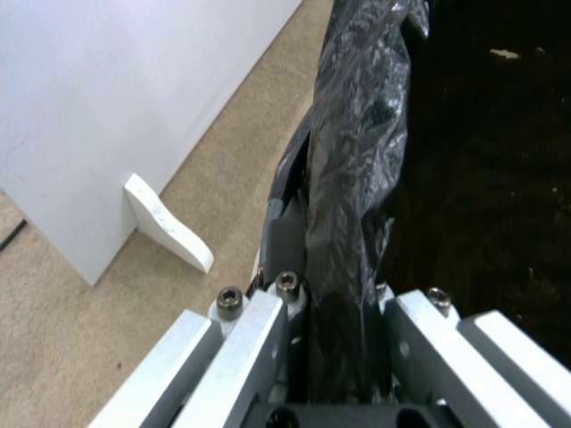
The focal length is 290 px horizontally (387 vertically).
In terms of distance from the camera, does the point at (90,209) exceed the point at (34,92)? Yes
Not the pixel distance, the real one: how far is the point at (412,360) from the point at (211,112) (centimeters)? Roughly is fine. About 58 centimetres
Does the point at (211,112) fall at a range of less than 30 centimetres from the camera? No
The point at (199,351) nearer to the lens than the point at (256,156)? Yes
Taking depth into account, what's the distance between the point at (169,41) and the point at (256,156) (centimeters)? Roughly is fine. About 24 centimetres
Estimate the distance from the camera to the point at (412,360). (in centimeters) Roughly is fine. About 8 centimetres
